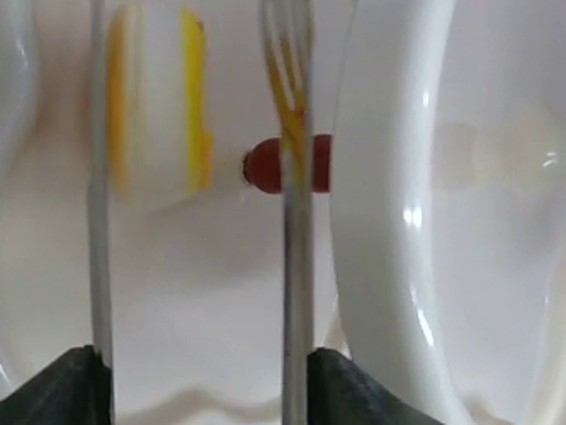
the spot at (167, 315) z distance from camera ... 0.279 m
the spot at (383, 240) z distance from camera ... 0.123 m
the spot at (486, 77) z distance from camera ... 0.195 m
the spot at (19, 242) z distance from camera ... 0.214 m
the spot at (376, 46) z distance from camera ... 0.128 m
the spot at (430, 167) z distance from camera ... 0.127 m
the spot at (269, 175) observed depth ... 0.284 m
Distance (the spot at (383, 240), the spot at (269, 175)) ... 0.164 m
